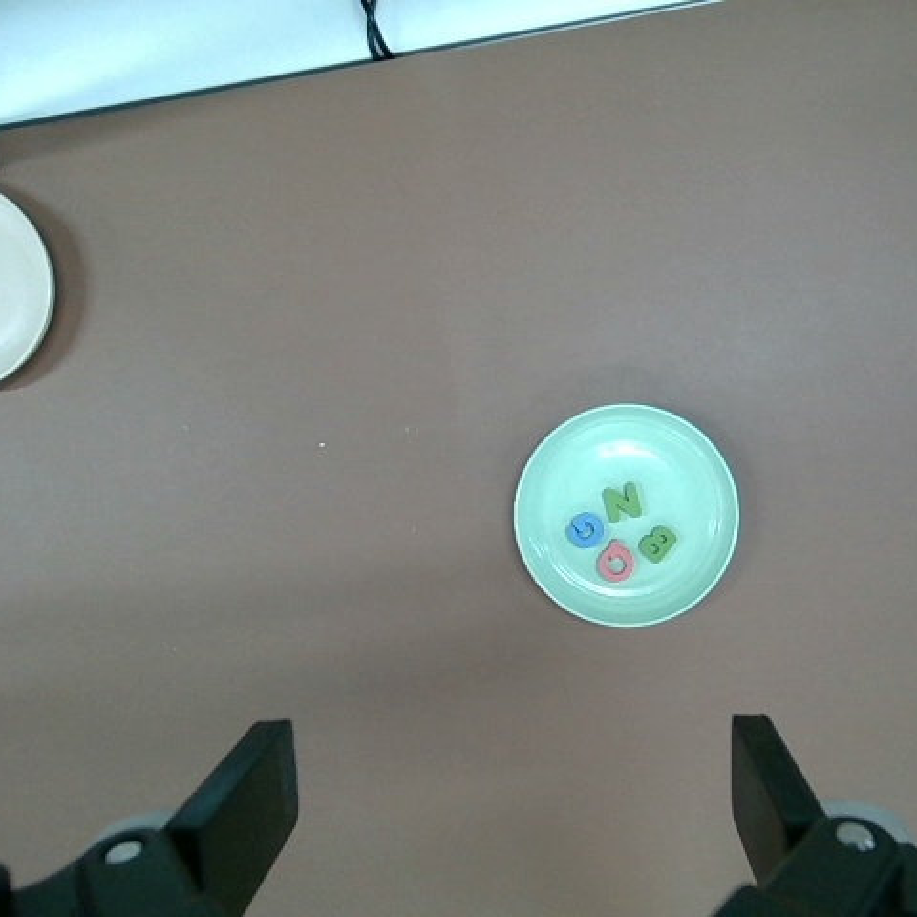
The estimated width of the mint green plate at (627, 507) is 20 centimetres.
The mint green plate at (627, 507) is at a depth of 68 centimetres.
